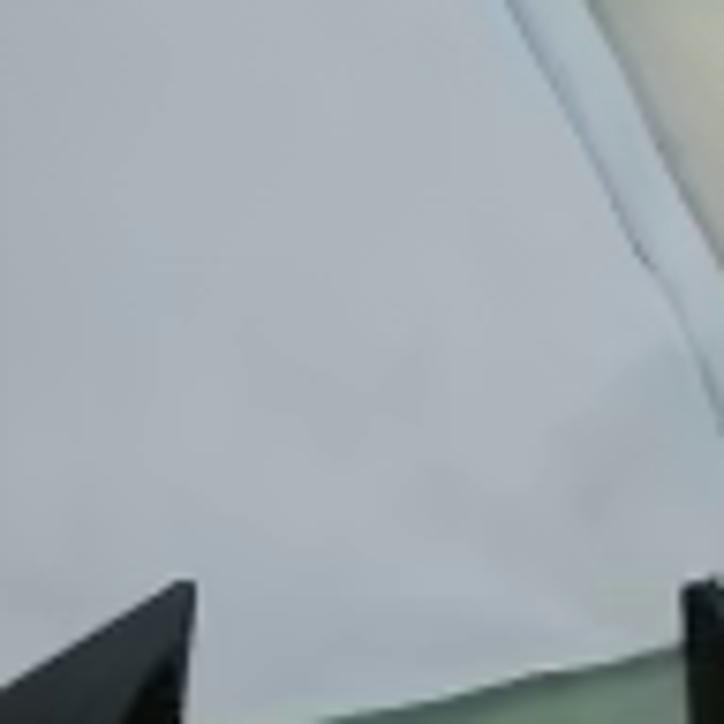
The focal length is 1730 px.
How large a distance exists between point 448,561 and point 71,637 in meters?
0.08

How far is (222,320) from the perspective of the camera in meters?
0.28

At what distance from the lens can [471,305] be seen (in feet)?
0.85

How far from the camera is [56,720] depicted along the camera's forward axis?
0.16 m

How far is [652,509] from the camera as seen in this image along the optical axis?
26.2cm

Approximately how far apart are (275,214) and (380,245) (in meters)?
0.02

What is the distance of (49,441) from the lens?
301 millimetres

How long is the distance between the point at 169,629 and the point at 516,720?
11.9 centimetres

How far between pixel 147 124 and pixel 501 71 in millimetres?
59

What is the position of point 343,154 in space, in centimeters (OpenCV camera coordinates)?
(-0.3, -3.1, 25.8)

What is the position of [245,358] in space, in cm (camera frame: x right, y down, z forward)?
(-1.9, -0.1, 27.9)

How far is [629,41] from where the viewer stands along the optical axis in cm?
23.5

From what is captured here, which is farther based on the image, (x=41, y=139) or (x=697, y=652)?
(x=41, y=139)

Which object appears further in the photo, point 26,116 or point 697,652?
point 26,116

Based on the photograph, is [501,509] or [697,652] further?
[501,509]

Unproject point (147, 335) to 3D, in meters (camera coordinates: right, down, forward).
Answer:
(-0.035, -0.004, 0.285)

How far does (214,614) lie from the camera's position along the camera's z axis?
0.30 meters

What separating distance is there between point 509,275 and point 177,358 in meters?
0.06

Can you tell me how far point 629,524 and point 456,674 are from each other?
43 millimetres

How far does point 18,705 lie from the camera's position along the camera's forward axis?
159 millimetres

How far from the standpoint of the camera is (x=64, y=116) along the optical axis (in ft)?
0.90
